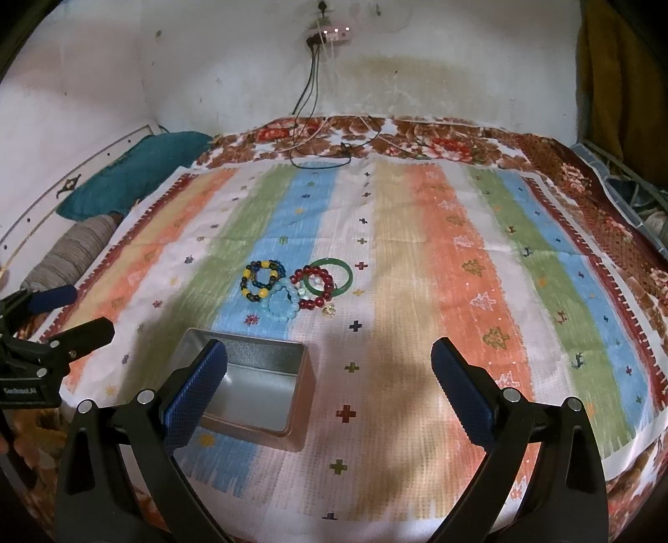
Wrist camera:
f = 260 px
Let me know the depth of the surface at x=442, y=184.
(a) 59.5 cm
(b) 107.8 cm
(a) 59.5 cm
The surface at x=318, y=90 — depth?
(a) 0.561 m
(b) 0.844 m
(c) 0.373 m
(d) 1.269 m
(b) 0.844 m
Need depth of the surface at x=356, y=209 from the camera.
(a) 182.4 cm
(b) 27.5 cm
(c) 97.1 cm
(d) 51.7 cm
(d) 51.7 cm
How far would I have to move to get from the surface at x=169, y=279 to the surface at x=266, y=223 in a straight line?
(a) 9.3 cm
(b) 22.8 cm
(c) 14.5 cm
(b) 22.8 cm
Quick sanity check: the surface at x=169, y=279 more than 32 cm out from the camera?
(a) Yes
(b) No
(a) Yes
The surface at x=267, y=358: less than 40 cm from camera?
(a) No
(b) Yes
(b) Yes
